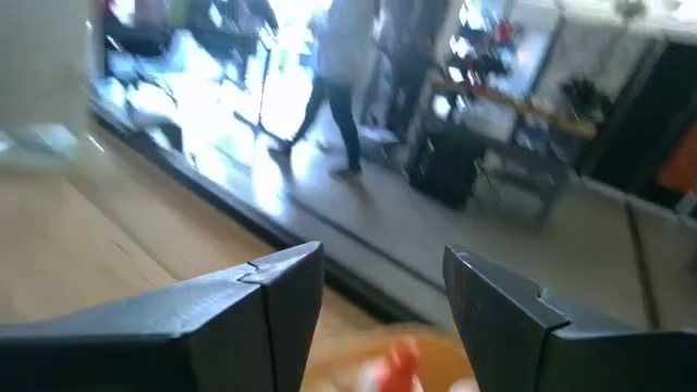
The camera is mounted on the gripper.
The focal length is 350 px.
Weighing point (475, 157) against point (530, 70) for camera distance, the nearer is point (475, 157).
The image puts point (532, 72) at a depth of 3.28 m.
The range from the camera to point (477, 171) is 2.63 m.
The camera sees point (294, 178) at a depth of 2.55 m.
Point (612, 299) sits 2.13 m from the camera.
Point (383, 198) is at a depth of 2.63 m.
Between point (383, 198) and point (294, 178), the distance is 0.67 m.
